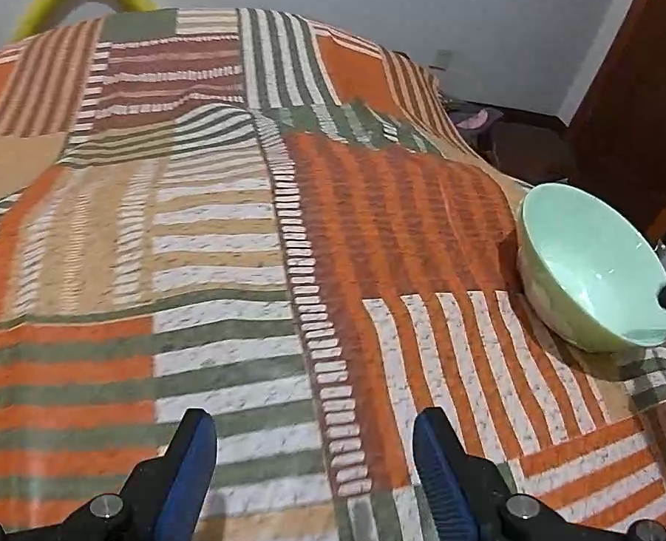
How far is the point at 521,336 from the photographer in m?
0.275

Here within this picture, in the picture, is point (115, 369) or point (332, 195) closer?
point (115, 369)

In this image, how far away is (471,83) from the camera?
5.819 feet

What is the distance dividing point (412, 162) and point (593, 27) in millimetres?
2064

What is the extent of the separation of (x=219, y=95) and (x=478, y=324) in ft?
1.264

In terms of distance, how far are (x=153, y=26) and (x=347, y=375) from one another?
56.7 centimetres

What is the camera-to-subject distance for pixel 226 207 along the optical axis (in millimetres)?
279

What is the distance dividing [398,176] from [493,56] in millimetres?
1709

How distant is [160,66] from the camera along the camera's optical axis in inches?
19.86

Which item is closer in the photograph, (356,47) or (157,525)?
(157,525)

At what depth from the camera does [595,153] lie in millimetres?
1865

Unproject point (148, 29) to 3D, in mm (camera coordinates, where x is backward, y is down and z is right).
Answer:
(-531, -340, -251)

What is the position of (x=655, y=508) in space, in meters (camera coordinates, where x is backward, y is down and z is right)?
(-0.209, 0.148, 0.212)

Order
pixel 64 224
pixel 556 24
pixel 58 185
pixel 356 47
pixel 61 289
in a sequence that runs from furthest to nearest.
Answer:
pixel 556 24
pixel 356 47
pixel 58 185
pixel 64 224
pixel 61 289

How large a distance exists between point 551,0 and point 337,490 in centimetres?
204.1

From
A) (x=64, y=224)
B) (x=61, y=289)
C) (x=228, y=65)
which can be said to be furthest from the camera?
(x=228, y=65)

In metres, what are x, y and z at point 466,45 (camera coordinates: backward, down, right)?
(-1.606, -0.905, 0.533)

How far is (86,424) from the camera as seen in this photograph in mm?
187

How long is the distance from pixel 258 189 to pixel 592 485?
27.9cm

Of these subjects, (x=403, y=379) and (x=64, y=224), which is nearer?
(x=403, y=379)

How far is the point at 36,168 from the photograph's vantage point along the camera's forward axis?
1.222ft

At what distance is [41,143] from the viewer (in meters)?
0.402

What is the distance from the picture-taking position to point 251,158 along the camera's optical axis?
1.092ft
